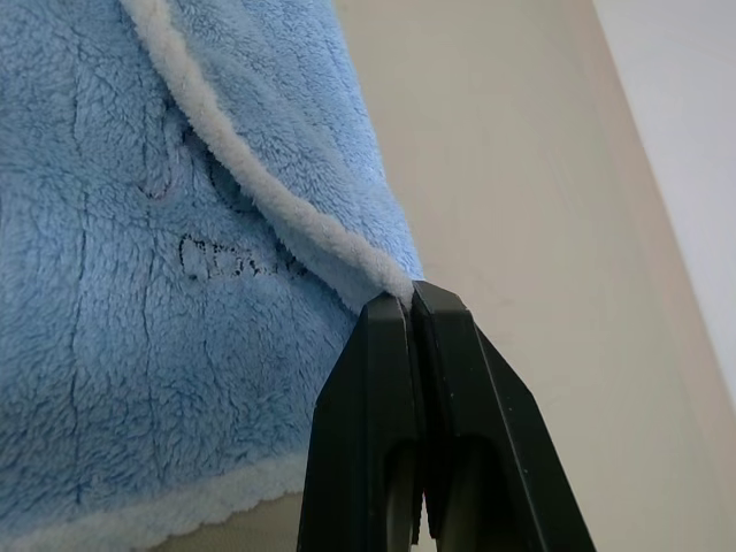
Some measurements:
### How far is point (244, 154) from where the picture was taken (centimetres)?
9.7 cm

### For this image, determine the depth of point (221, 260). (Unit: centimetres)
9.7 cm

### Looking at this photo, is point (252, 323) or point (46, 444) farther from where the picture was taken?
Point (252, 323)

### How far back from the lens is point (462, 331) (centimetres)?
7.2 cm

